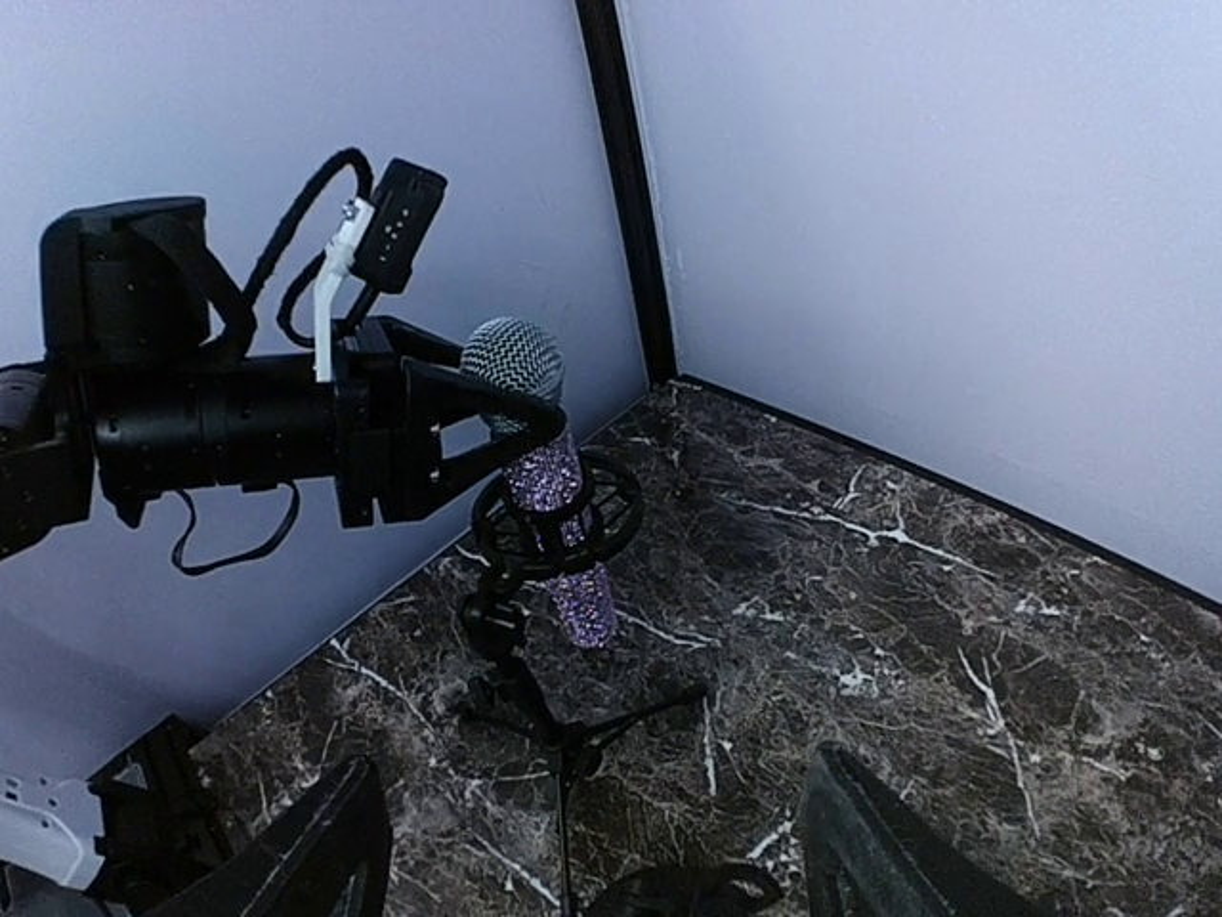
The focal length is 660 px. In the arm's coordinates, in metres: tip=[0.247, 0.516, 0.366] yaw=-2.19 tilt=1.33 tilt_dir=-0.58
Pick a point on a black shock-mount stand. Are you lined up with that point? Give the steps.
Black shock-mount stand: at (524, 549)
Going straight down, the gripper lands: below the picture
Gap right in the picture ≈ -0.064 m
Gap up in the picture ≈ 0.200 m
Picture right, in the arm's axes = (cos(yaw), sin(yaw)) = (cos(-2.19), sin(-2.19)) = (-0.580, -0.814)
Picture up, in the arm's axes = (-sin(yaw), cos(yaw)) = (0.814, -0.580)
Move = gap right × picture right + gap up × picture up = -0.064 × (-0.580, -0.814) + 0.200 × (0.814, -0.580) = (0.200, -0.064) m
Goal = tip + move = (0.247, 0.516) + (0.200, -0.064) = (0.447, 0.452) m
Length of the move = √(0.200² + (-0.064)²) = 0.210 m
Lined up (within 0.02 m)? 0.210 ≥ 0.02, so no
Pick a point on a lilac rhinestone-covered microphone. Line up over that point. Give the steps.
Lilac rhinestone-covered microphone: at (510, 354)
Going straight down, the gripper lands: below the picture
Gap right in the picture ≈ -0.045 m
Gap up in the picture ≈ 0.216 m
Picture right, in the arm's axes = (cos(yaw), sin(yaw)) = (cos(-2.19), sin(-2.19)) = (-0.580, -0.814)
Picture up, in the arm's axes = (-sin(yaw), cos(yaw)) = (0.814, -0.580)
Move = gap right × picture right + gap up × picture up = -0.045 × (-0.580, -0.814) + 0.216 × (0.814, -0.580) = (0.202, -0.089) m
Goal = tip + move = (0.247, 0.516) + (0.202, -0.089) = (0.449, 0.427) m
Length of the move = √(0.202² + (-0.089)²) = 0.221 m
Lined up to begin with (within 0.02 m)? 0.221 ≥ 0.02, so no
